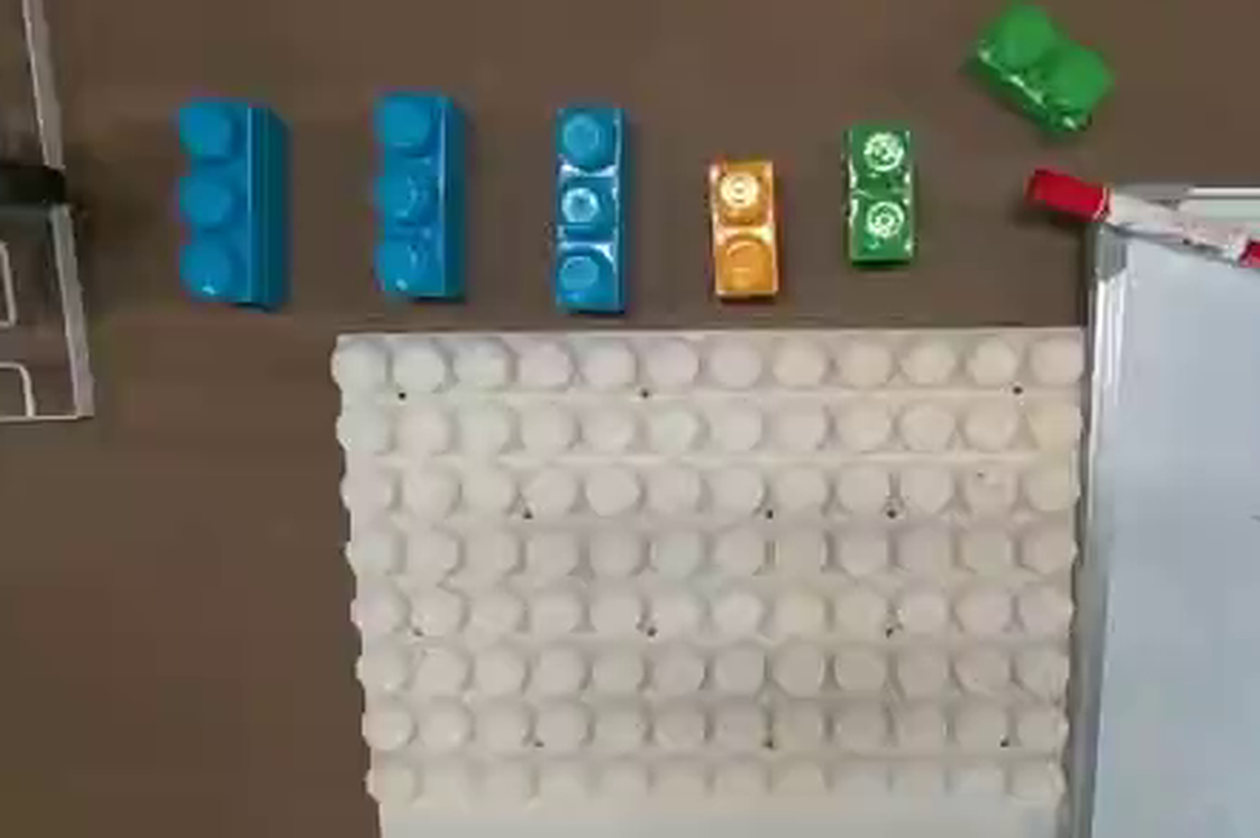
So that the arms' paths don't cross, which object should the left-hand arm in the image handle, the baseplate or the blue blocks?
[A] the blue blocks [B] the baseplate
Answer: A
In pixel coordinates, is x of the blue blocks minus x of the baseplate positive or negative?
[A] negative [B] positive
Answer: A
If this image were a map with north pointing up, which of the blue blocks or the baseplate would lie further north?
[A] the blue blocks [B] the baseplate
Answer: A
